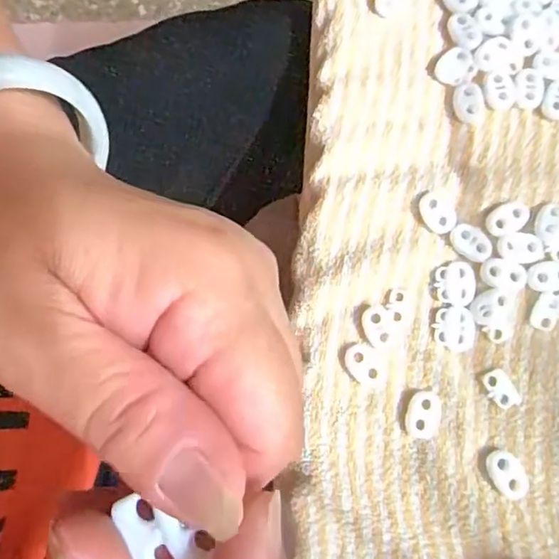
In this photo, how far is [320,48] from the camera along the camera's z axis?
0.310m

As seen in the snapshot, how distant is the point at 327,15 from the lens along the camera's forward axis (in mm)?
310

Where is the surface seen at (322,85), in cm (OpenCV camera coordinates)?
(2.3, -10.6, 30.1)

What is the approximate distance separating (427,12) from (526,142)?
9.2 cm

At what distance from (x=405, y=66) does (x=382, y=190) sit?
0.243 ft

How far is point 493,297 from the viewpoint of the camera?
274 mm

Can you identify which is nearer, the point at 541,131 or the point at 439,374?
the point at 439,374

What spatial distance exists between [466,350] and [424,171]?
0.095 metres

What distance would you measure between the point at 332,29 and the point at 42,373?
0.870 feet

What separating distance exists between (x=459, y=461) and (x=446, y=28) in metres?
0.229

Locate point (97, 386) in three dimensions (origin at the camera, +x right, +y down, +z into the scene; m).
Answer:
(-0.035, 0.020, 0.105)

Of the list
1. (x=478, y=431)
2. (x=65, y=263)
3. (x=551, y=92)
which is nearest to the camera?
(x=65, y=263)

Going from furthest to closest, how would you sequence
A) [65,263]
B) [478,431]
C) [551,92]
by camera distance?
[551,92] > [478,431] > [65,263]

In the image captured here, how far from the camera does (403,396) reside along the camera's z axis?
27.0 cm

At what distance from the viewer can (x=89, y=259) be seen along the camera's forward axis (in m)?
0.111

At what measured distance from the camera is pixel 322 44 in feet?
1.015

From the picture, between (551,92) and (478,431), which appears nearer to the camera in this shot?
(478,431)

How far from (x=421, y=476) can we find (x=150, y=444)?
0.630ft

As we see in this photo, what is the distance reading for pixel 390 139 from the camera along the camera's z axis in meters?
0.295

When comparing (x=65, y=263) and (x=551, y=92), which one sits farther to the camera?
(x=551, y=92)

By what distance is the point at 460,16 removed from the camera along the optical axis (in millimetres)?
303

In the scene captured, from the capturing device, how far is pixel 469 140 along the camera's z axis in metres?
0.295

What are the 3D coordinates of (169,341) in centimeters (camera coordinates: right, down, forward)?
(-2.2, 1.2, 11.1)
